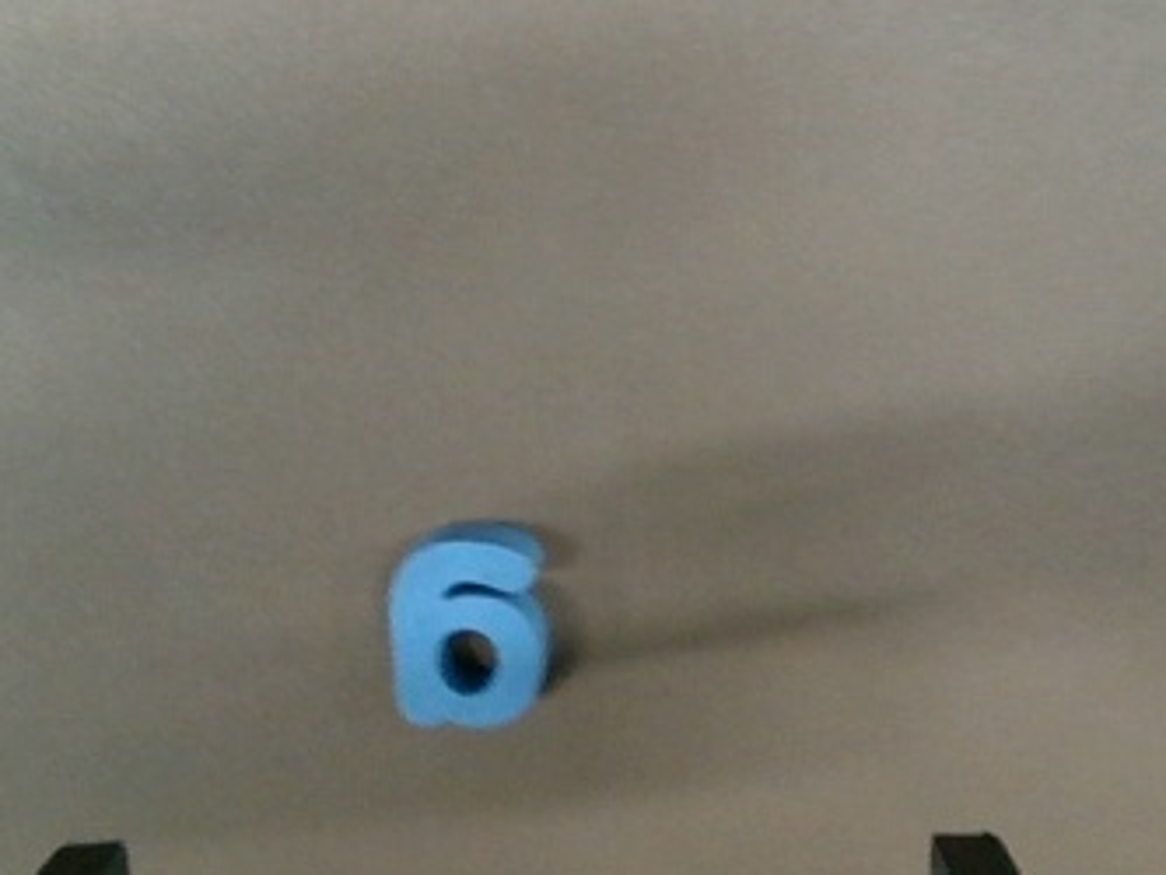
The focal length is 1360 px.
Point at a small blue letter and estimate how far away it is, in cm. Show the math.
Position in the image: (470, 649)
Endpoints: (469, 526), (469, 726)
Size in the image = 726 - 526 = 200 px
True size: about 3.3 cm
Distance from the camera = focal length * true size / size in the image = 1360 * 3.3 / 200 = 22.4 cm
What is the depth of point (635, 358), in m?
0.206
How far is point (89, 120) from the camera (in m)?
0.200
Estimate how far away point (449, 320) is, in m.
0.206
